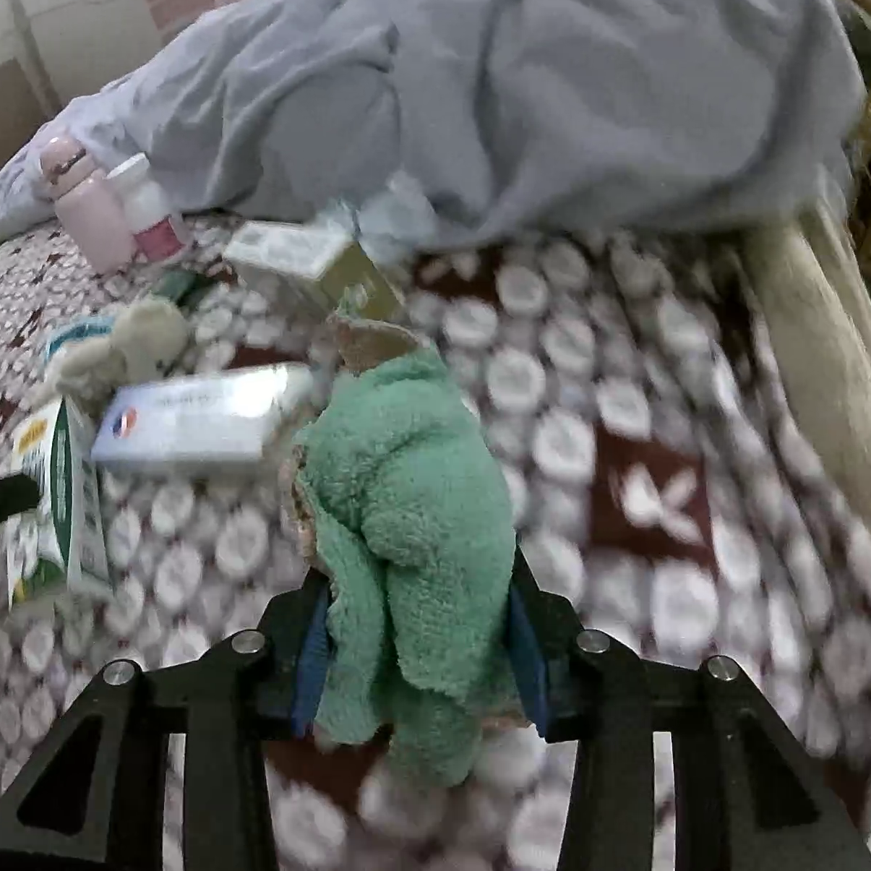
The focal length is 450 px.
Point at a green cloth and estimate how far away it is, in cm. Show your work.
Pixel: (400, 481)
Edge pixels: (331, 576), (512, 561)
Size in pixels = sqrt((512 - 331)**2 + (576 - 561)**2) = 182 px
Actual size ~ 4.1 cm
Depth = focal length * actual size / size in pixels = 450 * 4.1 / 182 = 10.1 cm
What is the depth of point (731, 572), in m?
0.122
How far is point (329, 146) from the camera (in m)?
0.209
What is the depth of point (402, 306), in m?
0.219
